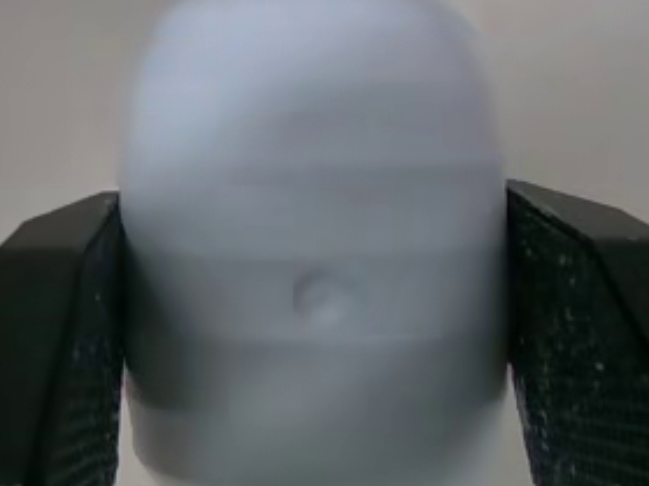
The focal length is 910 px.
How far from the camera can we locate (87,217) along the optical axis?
3.27 inches

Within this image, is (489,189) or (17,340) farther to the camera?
(489,189)

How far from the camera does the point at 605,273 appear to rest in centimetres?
7.4

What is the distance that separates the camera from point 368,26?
0.089 metres

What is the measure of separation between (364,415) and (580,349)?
21 mm

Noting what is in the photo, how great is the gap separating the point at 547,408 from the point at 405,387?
0.042 ft

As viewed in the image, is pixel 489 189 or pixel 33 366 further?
pixel 489 189

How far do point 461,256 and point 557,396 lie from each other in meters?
0.015

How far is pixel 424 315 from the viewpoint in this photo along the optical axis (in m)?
0.088

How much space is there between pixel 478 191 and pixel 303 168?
1.7 centimetres

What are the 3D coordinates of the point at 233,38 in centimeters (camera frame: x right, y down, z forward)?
(-0.9, -2.0, 8.8)

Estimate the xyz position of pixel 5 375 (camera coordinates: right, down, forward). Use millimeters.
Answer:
(-23, 9, 64)

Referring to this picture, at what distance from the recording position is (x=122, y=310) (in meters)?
0.089

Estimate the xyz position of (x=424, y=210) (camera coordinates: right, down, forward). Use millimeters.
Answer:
(9, -3, 87)

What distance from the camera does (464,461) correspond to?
0.094 metres

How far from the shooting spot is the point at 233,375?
0.087m

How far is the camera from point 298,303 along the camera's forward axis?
86 millimetres

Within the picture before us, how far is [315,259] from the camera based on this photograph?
0.085m

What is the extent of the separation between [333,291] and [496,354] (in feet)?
0.060
